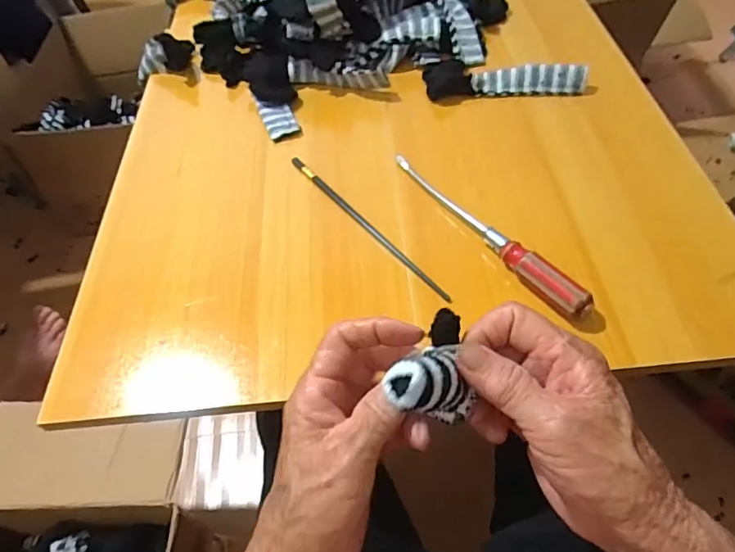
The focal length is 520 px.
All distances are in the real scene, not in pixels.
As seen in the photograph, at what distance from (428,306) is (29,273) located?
3.735ft

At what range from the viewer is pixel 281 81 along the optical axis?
0.626m

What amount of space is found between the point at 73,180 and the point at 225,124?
0.704 meters

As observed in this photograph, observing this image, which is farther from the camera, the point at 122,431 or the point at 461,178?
the point at 122,431

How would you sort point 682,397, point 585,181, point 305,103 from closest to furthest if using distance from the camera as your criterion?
point 585,181 < point 305,103 < point 682,397

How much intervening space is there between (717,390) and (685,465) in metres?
0.129

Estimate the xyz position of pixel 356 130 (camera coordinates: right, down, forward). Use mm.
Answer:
(-12, -164, 590)

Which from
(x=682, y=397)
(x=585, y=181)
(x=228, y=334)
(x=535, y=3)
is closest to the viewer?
(x=228, y=334)

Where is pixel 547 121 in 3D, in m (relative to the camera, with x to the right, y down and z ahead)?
(0.195, -0.166, 0.563)

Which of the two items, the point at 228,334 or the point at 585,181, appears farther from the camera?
the point at 585,181

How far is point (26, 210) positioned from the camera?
1358 millimetres

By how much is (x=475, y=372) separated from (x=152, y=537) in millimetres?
541

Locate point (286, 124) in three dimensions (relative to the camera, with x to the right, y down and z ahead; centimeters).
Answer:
(-9.1, -17.0, 58.8)

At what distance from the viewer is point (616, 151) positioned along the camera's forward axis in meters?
0.519

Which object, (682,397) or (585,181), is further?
(682,397)

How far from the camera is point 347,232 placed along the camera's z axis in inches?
19.38

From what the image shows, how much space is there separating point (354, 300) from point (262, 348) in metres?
0.086

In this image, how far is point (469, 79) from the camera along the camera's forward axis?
23.76 inches

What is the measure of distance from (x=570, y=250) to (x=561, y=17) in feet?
1.378

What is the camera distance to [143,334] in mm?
439

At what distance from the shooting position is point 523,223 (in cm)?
48.2

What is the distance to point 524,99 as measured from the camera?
59.4 centimetres

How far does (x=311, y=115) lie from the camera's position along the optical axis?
0.611m
